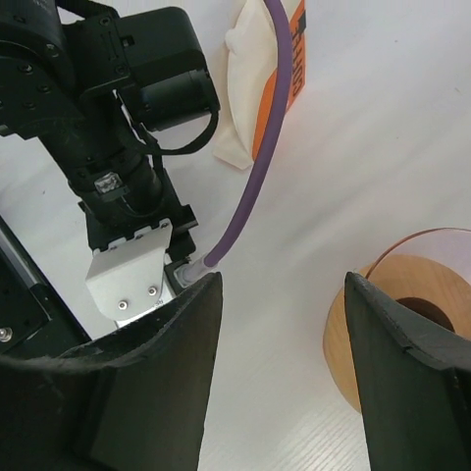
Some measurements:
Can you tell me the distance from the gripper's fingers to the orange label?
=> ~33.0 cm.
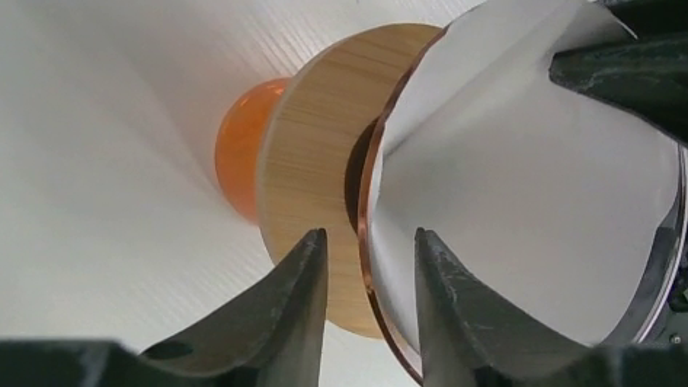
Can you tell me the distance from the gripper's fingers to the round wooden collar?
=> ~6.8 cm.
